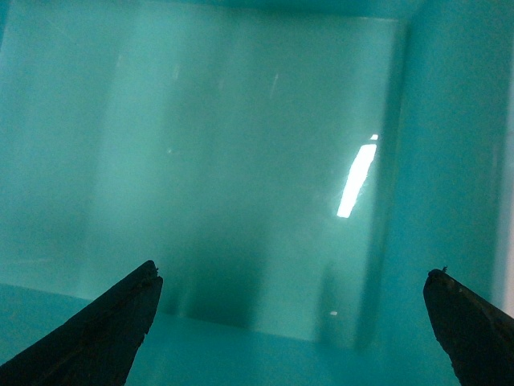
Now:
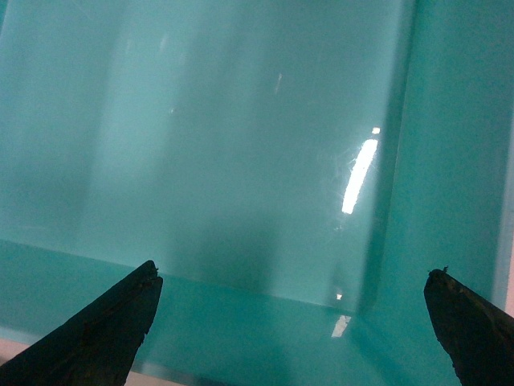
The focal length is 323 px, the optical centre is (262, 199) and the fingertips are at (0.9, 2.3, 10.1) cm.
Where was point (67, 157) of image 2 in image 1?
[66, 196]
